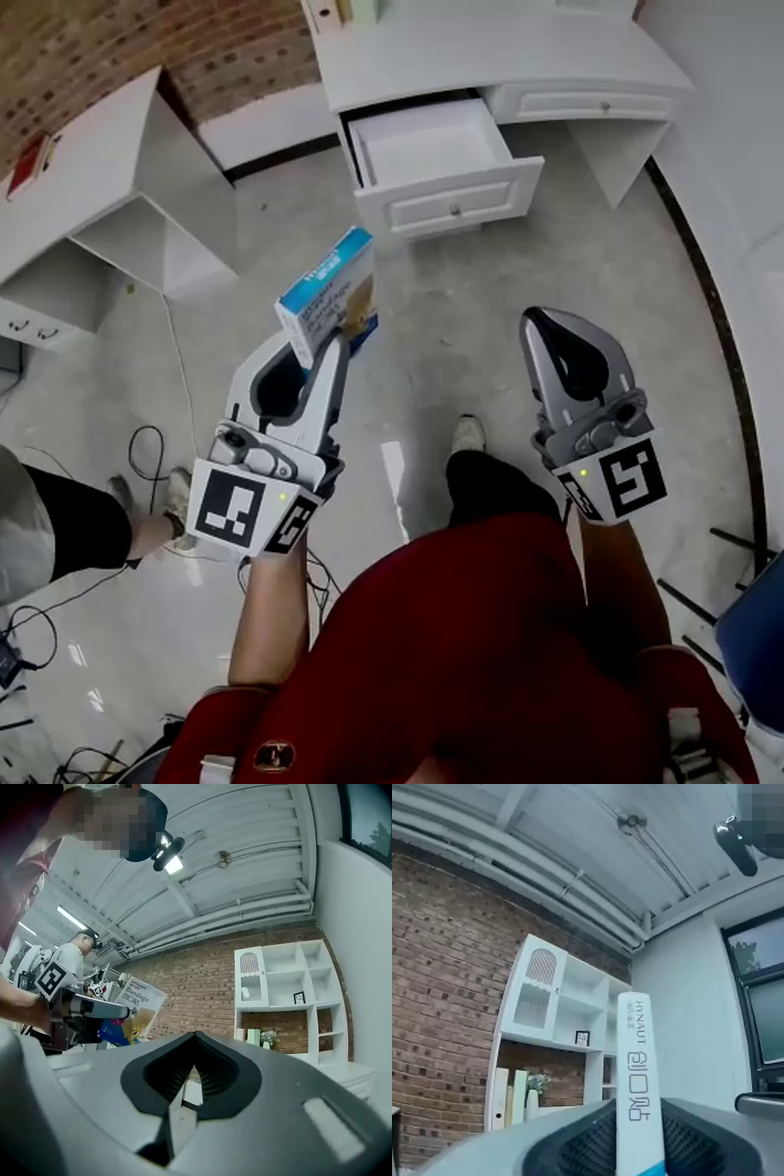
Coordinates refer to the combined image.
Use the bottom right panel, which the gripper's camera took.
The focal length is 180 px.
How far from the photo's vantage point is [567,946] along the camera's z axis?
5.892 feet

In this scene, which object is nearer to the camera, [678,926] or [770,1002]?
[770,1002]

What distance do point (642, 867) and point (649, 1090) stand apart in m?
1.997

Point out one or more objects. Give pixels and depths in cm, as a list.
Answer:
- box (640, 1117): 7.0 cm

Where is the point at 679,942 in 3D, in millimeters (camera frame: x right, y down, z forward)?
(964, -435, 1772)

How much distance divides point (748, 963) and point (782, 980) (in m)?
0.366

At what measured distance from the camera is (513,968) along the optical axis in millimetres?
1225

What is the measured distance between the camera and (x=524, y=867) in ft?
4.651

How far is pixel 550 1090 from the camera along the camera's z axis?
1181mm

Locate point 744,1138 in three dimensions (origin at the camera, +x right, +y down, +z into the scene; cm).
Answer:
(5.1, 5.3, 3.0)

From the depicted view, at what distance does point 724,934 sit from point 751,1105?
206.5cm

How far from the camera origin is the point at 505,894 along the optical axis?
1587 millimetres

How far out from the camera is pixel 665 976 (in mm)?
1738

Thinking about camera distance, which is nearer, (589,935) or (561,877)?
(561,877)

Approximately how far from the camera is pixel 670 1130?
6.4cm

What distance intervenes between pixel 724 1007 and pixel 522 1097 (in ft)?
4.924

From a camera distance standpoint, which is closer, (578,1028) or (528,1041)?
(528,1041)

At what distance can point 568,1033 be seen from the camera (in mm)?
1393
